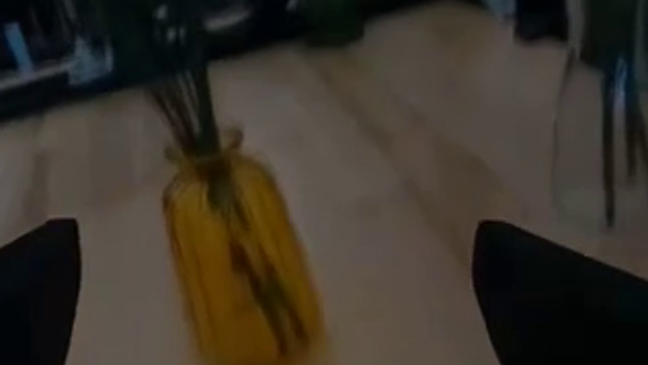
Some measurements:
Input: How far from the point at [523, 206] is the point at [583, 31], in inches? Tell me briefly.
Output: Estimated: 4.4 inches.
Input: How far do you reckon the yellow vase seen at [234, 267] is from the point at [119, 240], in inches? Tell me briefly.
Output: That's roughly 6.9 inches.
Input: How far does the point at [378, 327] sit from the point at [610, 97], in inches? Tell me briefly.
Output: About 6.4 inches apart.
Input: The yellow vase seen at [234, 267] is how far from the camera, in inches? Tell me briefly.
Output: 12.0 inches, roughly.
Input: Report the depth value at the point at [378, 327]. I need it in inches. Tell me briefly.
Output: 13.4 inches, roughly.
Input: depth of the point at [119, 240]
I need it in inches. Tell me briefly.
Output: Close to 17.7 inches.
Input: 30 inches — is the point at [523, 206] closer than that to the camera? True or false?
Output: true
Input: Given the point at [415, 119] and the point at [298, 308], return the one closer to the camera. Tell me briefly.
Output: The point at [298, 308], I think.
